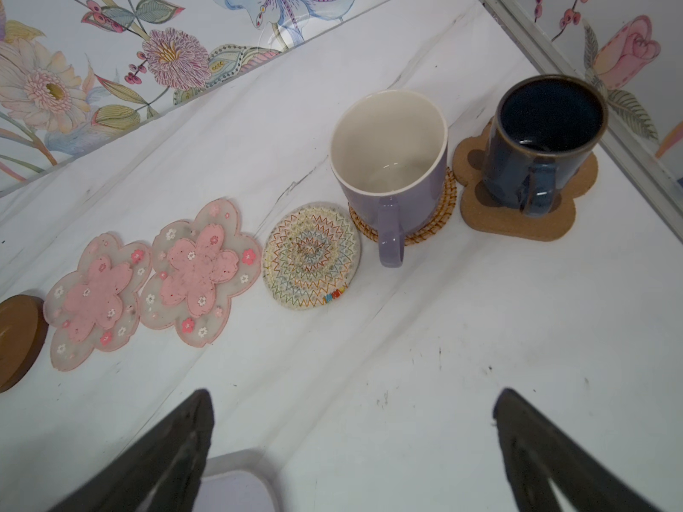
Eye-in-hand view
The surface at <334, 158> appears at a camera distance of eight inches.
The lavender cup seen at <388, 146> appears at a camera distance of ten inches.
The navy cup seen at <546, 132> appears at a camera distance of eight inches.
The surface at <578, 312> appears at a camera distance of eight inches.
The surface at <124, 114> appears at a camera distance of nineteen inches.
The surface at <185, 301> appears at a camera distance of thirteen inches.
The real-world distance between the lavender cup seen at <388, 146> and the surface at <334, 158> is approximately three inches.
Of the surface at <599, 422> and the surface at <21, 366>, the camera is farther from the surface at <21, 366>.
